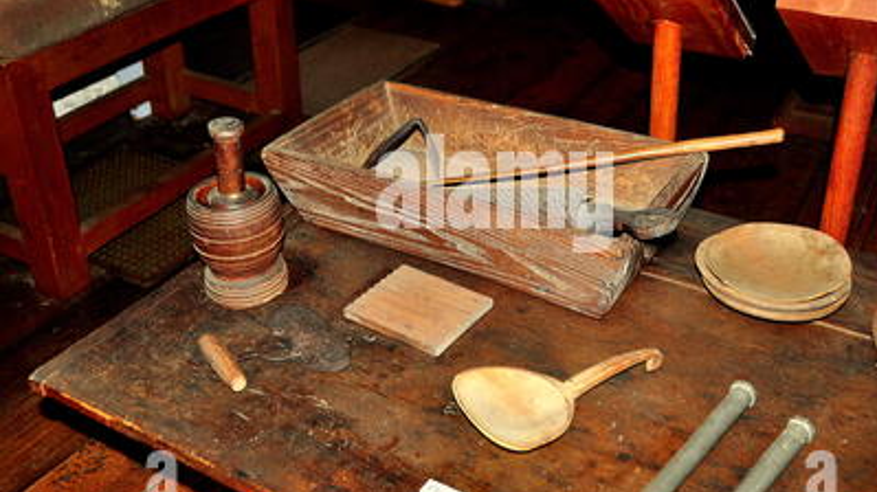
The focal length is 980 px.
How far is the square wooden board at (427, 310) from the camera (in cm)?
169.9
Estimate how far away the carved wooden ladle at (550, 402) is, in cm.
148.5
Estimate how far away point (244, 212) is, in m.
1.68
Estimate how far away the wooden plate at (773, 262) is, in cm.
173.0
